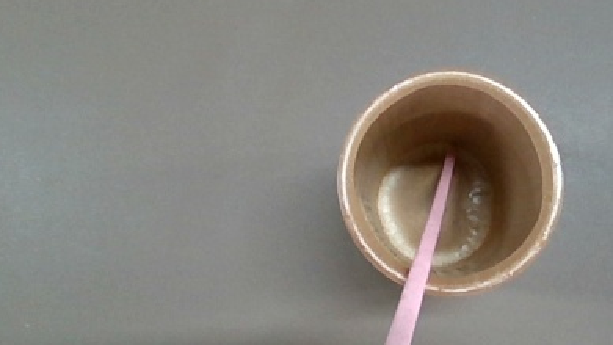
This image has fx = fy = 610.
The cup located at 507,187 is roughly 75 mm across.
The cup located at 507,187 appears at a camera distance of 263 mm.
